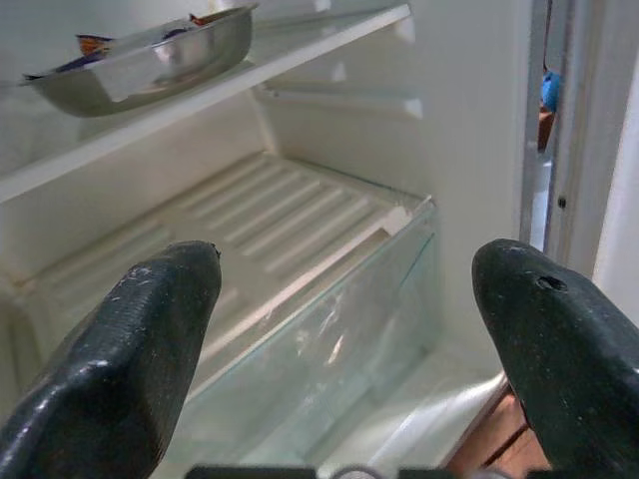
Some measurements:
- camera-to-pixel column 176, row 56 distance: 9 in.
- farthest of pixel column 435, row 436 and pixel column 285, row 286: Pixel column 435, row 436.
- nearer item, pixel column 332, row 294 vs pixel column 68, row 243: Pixel column 332, row 294.
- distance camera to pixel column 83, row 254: 19 in.
